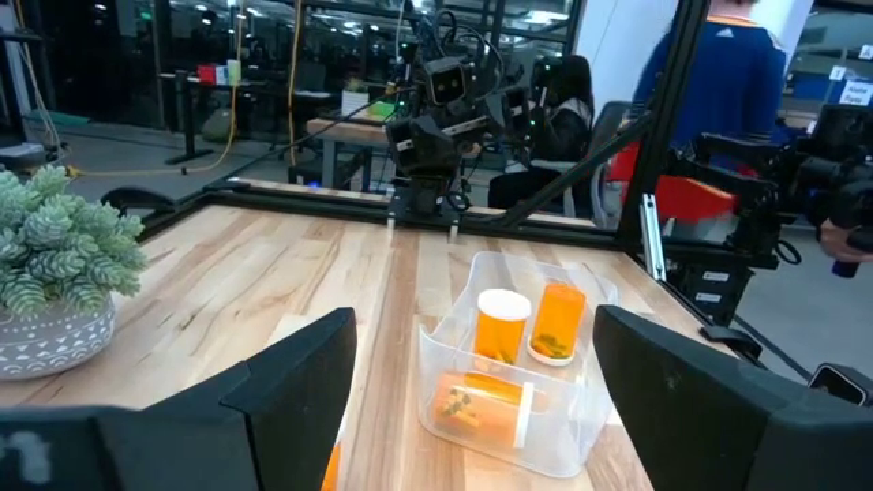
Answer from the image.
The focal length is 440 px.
Report the horizontal and vertical correction that brings the gripper in line with the bottle at (550, 343).
9.6 cm right / 17.5 cm down
whats the distance gripper tips -> the plant at (71, 257)
32.7 cm
From fingertips to the white cap at (505, 306), what's the distance?
28.0 cm
